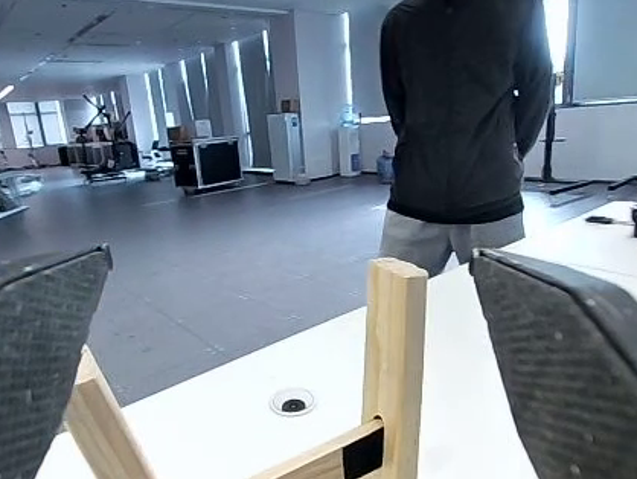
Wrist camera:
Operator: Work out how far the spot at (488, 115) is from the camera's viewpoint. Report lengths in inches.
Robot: 46.0 in.
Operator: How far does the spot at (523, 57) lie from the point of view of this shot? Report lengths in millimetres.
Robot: 1142 mm.
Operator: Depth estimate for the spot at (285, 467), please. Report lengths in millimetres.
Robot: 206 mm.
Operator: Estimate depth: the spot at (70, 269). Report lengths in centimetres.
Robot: 8.3 cm.
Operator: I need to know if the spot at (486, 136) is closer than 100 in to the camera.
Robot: Yes.
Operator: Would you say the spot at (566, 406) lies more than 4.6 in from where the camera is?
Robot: No.
